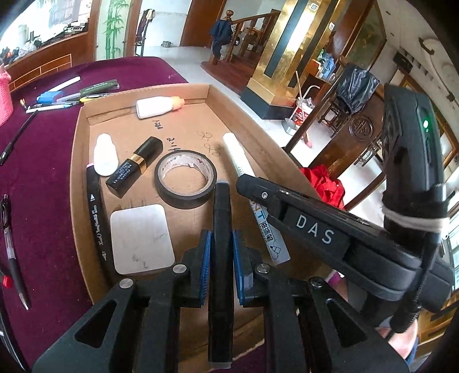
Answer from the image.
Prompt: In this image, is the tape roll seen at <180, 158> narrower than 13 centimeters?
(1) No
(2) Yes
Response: (2) Yes

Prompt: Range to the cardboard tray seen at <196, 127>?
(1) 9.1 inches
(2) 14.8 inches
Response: (1) 9.1 inches

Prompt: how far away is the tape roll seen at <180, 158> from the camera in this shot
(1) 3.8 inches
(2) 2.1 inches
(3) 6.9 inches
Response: (3) 6.9 inches

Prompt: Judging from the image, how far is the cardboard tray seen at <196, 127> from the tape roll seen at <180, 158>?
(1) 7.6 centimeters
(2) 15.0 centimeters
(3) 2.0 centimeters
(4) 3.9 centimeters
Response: (1) 7.6 centimeters

